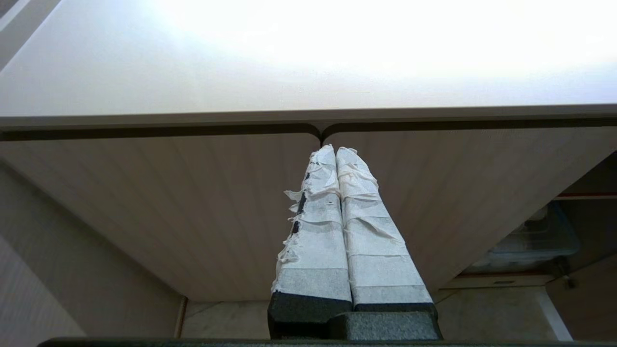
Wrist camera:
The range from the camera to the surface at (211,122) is 13.8 in.
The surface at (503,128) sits 15.0 in from the camera.
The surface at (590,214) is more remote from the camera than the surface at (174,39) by 19.7 in.
